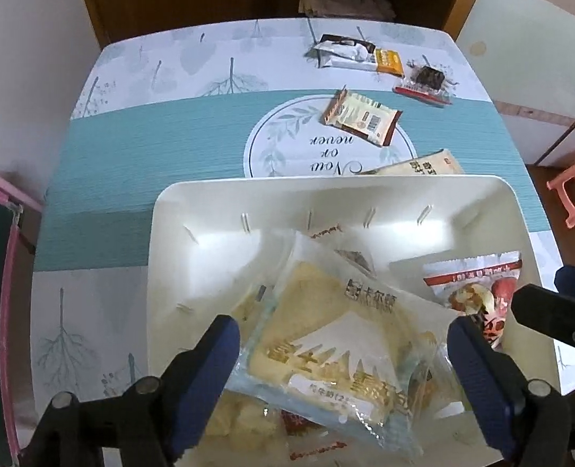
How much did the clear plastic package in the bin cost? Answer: Can't tell from a photo
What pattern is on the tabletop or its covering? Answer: Teal and pale areas with curved edges
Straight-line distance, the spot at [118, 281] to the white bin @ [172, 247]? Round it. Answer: 10 cm
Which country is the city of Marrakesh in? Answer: Morocco
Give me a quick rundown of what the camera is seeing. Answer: A white bin sits on a table, holding a clear plastic package with tan contents and other wrapped items. Several small packaged things are scattered on the table behind it. Dark gripper parts show at the left and right edges.
